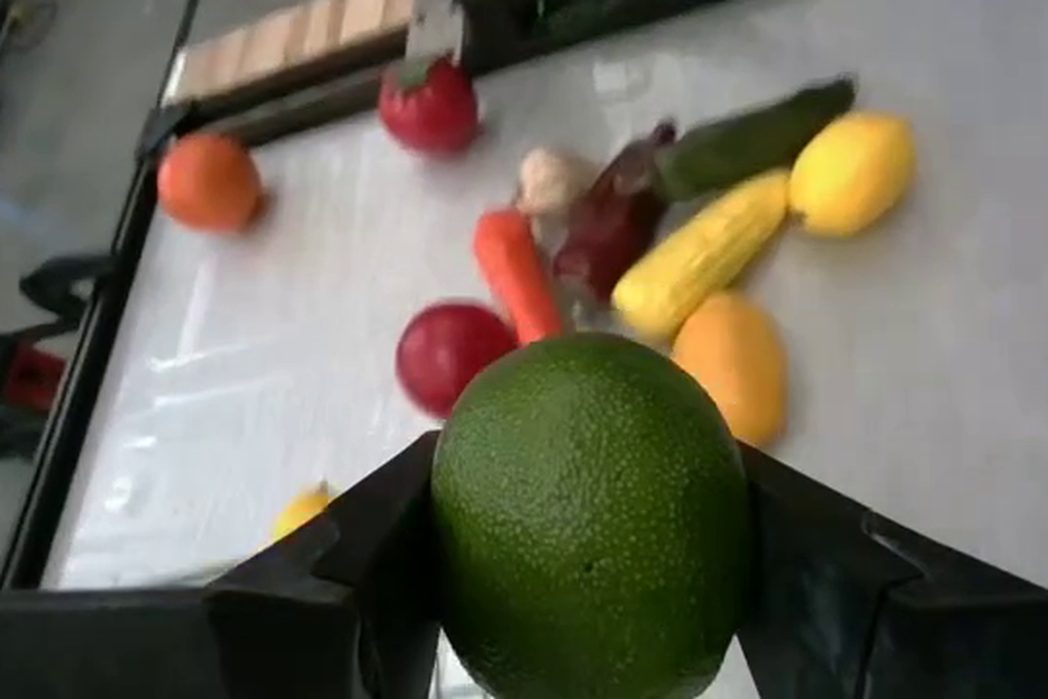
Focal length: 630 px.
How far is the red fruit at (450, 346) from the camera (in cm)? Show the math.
Actual size ~ 6.1 cm
Opposite edges: (407, 390), (488, 309)
Apparent size = sqrt((488 - 407)**2 + (390 - 309)**2) = 115 px
Distance from the camera = focal length * actual size / apparent size = 630 * 6.1 / 115 = 33.4 cm
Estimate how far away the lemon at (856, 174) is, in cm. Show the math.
Actual size ~ 4.9 cm
Opposite edges: (819, 134), (887, 209)
Apparent size = sqrt((887 - 819)**2 + (209 - 134)**2) = 101 px
Distance from the camera = focal length * actual size / apparent size = 630 * 4.9 / 101 = 30.6 cm
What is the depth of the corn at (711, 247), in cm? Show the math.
Actual size ~ 11.3 cm
Opposite edges: (627, 323), (786, 180)
Apparent size = sqrt((786 - 627)**2 + (323 - 180)**2) = 214 px
Distance from the camera = focal length * actual size / apparent size = 630 * 11.3 / 214 = 33.3 cm
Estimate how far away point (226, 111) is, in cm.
59.2
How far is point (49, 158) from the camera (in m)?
2.38
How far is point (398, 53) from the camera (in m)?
0.53
